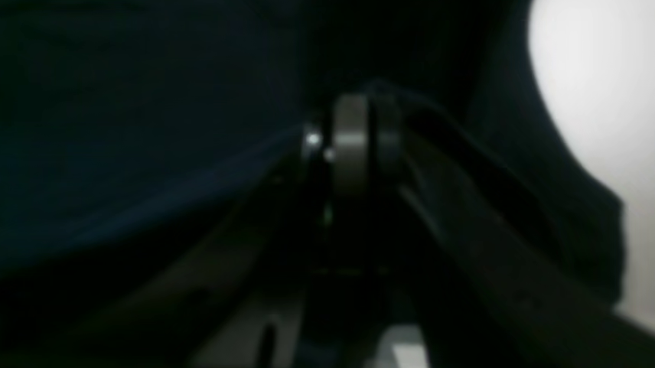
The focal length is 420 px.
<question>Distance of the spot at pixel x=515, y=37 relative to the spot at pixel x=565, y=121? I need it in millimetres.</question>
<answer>About 49 millimetres.</answer>
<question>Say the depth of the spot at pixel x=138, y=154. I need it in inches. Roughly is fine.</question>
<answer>About 11 inches.</answer>
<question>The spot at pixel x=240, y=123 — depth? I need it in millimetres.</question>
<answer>About 249 millimetres.</answer>
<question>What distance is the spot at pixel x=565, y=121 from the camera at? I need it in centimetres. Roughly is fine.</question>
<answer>About 18 centimetres.</answer>
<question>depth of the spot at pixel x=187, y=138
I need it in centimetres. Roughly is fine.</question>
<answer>About 26 centimetres.</answer>
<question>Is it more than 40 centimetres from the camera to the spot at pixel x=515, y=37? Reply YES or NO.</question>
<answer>NO.</answer>
